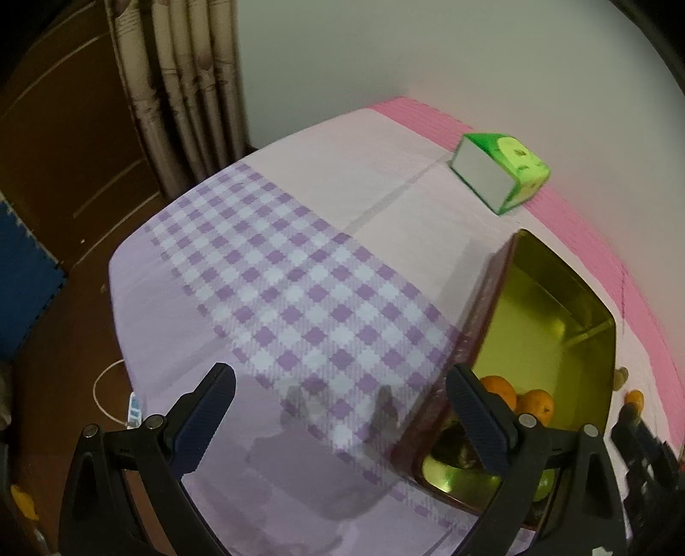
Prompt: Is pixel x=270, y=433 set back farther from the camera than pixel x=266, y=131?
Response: No.

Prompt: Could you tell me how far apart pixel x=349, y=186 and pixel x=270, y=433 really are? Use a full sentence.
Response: The direct distance between pixel x=349, y=186 and pixel x=270, y=433 works out to 242 millimeters.

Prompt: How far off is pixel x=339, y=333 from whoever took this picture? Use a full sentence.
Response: Pixel x=339, y=333 sits 191 millimeters from the camera.

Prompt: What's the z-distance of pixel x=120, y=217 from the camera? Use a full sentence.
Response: The z-distance from the camera to pixel x=120, y=217 is 869 millimeters.

